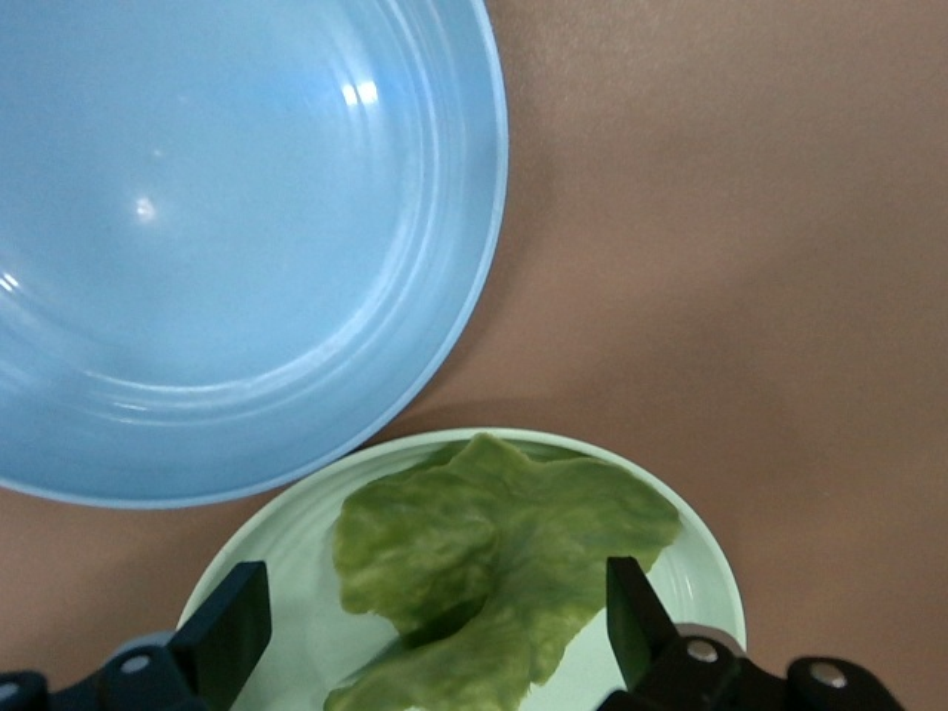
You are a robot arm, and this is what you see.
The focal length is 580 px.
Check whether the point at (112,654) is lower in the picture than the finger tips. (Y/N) Y.
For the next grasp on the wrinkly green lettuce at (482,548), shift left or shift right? It's right for the wrinkly green lettuce at (482,548).
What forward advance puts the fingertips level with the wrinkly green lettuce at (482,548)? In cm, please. About 3.5 centimetres along the axis.
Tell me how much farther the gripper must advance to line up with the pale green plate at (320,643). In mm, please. 36 millimetres more.
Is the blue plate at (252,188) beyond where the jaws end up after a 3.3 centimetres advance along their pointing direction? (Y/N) N.
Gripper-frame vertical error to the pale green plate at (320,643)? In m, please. It's 0.048 metres down in the gripper's frame.
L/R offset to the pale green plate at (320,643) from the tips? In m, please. Best guess: 0.045 metres to the left.
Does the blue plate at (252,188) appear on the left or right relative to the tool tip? That's left.
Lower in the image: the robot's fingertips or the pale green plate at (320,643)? The pale green plate at (320,643) is lower in the image.
